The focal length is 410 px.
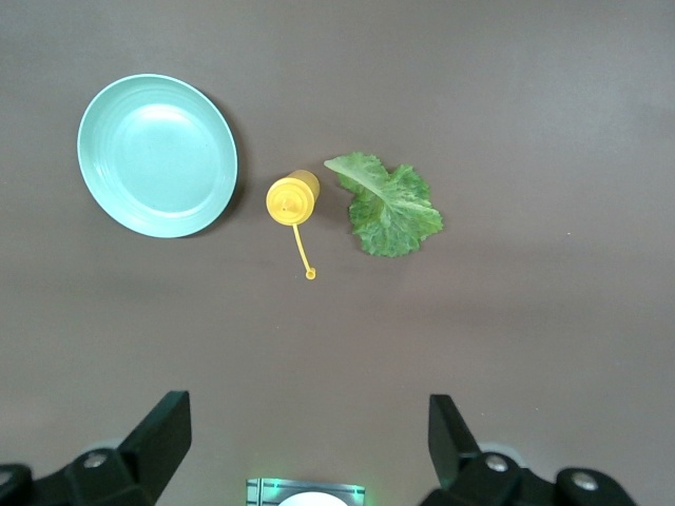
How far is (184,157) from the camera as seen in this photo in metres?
0.525

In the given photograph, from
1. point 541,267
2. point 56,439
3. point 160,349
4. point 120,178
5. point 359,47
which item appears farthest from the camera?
point 56,439

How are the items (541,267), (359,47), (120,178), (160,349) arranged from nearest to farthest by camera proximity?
(359,47) → (120,178) → (541,267) → (160,349)

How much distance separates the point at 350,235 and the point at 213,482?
0.478 m

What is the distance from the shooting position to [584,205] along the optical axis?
542 millimetres

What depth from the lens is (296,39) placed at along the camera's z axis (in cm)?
49.0

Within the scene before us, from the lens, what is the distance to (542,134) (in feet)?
1.698

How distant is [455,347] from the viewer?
1.974ft

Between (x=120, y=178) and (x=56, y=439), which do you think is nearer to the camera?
(x=120, y=178)

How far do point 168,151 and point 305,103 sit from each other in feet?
0.613

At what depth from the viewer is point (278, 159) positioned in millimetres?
530

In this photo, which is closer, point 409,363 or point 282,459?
point 409,363

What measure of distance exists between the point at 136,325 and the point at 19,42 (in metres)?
0.387

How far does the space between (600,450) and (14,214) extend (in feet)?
3.099

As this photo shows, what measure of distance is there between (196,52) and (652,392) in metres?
0.808

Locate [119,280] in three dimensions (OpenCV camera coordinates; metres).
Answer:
(-0.313, 0.037, 0.577)

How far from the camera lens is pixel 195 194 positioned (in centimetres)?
53.7

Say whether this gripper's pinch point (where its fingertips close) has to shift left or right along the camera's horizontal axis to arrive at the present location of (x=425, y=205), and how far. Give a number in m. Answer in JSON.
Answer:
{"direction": "right", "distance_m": 0.123}

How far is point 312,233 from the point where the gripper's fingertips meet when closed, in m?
0.404

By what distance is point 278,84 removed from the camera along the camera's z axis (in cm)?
50.4

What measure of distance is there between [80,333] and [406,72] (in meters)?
0.587

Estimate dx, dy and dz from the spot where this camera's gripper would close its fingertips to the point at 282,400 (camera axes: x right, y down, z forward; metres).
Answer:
(-0.079, 0.165, 0.465)

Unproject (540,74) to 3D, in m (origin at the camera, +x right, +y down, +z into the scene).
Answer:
(0.247, -0.223, 0.498)

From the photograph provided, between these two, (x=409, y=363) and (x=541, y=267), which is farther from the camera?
(x=409, y=363)

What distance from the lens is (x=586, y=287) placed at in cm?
57.4

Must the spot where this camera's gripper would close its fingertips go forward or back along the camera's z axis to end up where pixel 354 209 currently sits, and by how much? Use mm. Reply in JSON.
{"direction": "forward", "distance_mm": 380}

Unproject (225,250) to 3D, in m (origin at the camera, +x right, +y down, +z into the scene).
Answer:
(-0.159, -0.006, 0.564)
